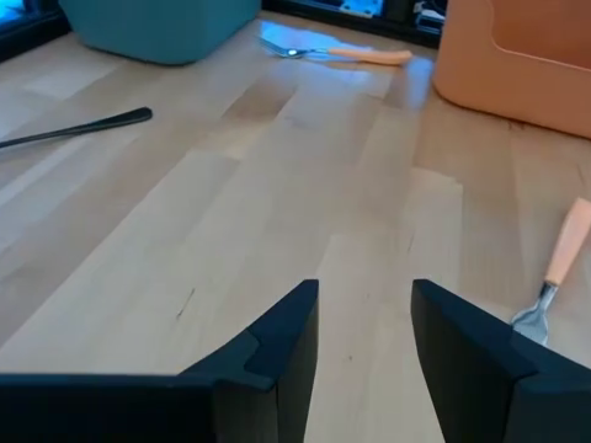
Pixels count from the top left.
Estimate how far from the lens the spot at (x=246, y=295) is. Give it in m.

About 0.248 m

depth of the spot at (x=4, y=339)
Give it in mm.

About 221 mm

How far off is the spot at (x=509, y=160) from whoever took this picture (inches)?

About 14.7 in

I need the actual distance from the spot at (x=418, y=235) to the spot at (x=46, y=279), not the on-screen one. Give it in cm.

About 24.6 cm

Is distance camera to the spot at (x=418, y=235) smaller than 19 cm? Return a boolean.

False

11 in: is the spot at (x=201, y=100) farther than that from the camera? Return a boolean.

True

